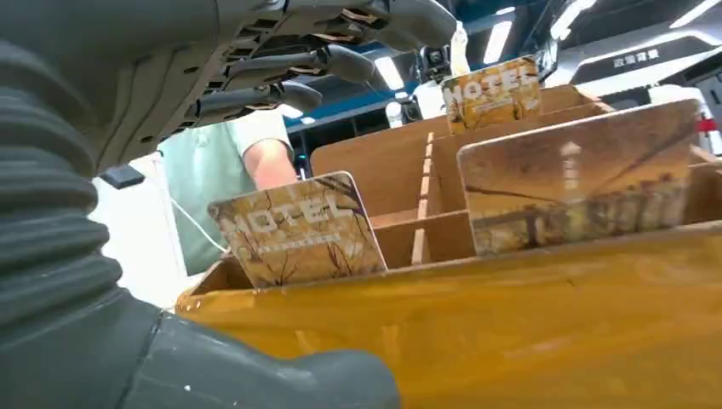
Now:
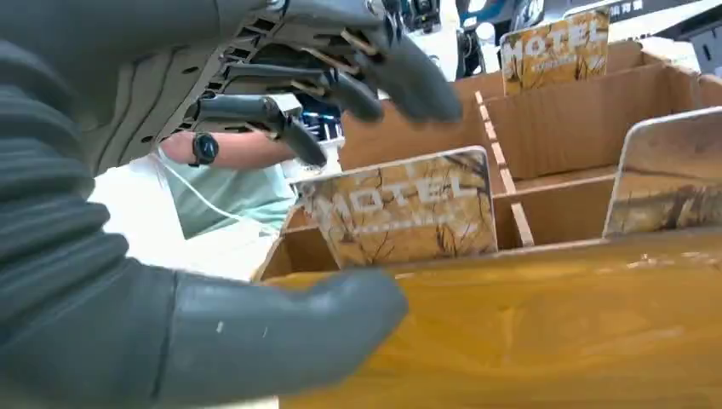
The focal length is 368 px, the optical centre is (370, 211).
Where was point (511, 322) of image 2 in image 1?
[395, 338]
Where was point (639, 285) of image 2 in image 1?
[506, 301]
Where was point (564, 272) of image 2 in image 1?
[439, 288]
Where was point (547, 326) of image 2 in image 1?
[428, 342]
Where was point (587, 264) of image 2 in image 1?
[458, 281]
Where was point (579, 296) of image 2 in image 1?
[453, 313]
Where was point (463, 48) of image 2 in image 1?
hidden
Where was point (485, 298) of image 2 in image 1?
[371, 314]
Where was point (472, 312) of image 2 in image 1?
[361, 327]
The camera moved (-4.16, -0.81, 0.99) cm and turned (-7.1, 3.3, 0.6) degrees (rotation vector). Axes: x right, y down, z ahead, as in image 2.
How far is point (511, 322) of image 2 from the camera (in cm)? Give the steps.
In image 1: (395, 338)
Lens distortion: small
Corrected for the turn = (395, 338) rotated by (7.1, -3.3, -0.6) degrees = (374, 288)
Shift in x = 374 - 511 = -137 px
Pixels from centre = 374 - 370 = 4 px
Depth = (focal length * move right - pixels from centre * move ahead) / shift = (368 * (-4.16) - 4 * 0.99) / (-137) = (-1530.88 - 3.96) / (-137) = -1534.84 / (-137) = 11.2 cm
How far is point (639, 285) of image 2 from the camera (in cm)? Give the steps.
In image 1: (506, 301)
Lens distortion: small
Corrected for the turn = (506, 301) rotated by (7.1, -3.3, -0.6) degrees = (480, 251)
Shift in x = 480 - 639 = -159 px
Pixels from centre = 480 - 370 = 110 px
Depth = (focal length * move right - pixels from centre * move ahead) / shift = (368 * (-4.16) - 110 * 0.99) / (-159) = (-1530.88 - 108.9) / (-159) = -1639.78 / (-159) = 10.3 cm
